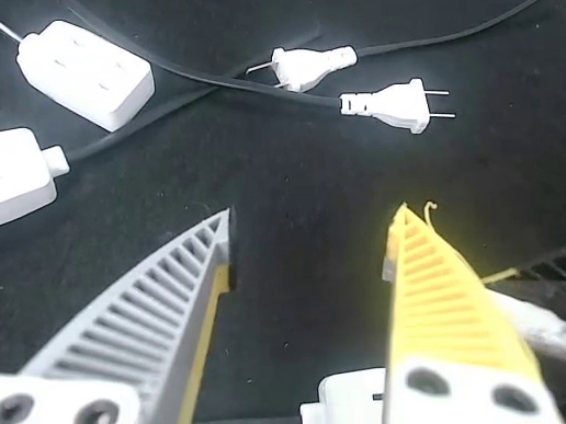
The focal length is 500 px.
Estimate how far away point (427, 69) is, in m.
0.25
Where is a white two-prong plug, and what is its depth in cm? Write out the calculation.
Position in the image: (399, 105)
Opposite edges: (392, 86), (400, 127)
Apparent size = √((400 - 392)² + (127 - 86)²) = 42 px
True size ≈ 1.9 cm
Depth = focal length · true size / apparent size = 500 · 1.9 / 42 = 22.6 cm
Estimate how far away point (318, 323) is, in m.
0.18
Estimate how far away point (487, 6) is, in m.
0.27
